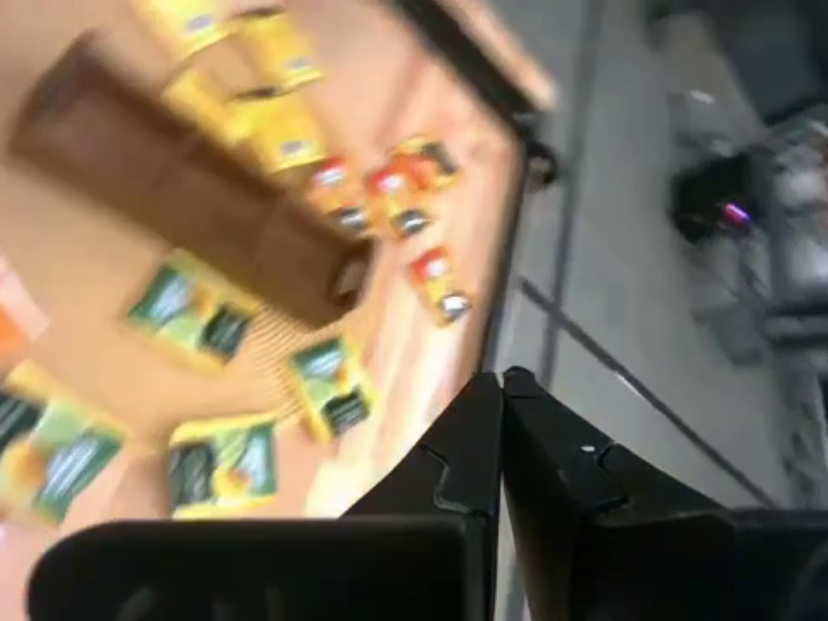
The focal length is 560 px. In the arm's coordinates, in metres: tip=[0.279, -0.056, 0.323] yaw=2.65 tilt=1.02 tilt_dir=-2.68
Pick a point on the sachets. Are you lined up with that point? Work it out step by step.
Sachets: at (192, 313)
Where the gripper would land if lowered straight down: (88, 499)
Error right in the picture ~ 0.036 m
Error up in the picture ~ 0.130 m
Picture right, in the arm's axes = (cos(yaw), sin(yaw)) = (cos(2.65), sin(2.65)) = (-0.882, 0.472)
Picture up, in the arm's axes = (-sin(yaw), cos(yaw)) = (-0.472, -0.882)
Move = error right * picture right + error up * picture up = 0.036 * (-0.882, 0.472) + 0.130 * (-0.472, -0.882) = (-0.093, -0.098) m
Goal = tip + move = (0.279, -0.056) + (-0.093, -0.098) = (0.186, -0.154) m
Length of the move = sqrt((-0.093)**2 + (-0.098)**2) = 0.135 m
Lined up (within 0.02 m)? 0.135 >= 0.02, so no
